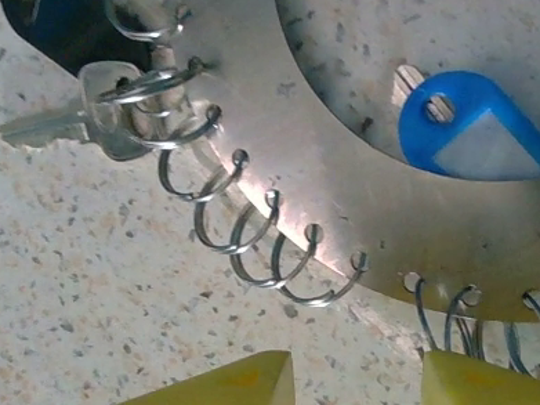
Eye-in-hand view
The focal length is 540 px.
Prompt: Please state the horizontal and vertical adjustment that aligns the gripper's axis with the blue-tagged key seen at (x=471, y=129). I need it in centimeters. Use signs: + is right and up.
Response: [2.1, 3.5]

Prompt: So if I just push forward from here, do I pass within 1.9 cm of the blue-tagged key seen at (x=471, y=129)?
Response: No.

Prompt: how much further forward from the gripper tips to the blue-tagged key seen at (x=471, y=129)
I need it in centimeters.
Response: 2.7

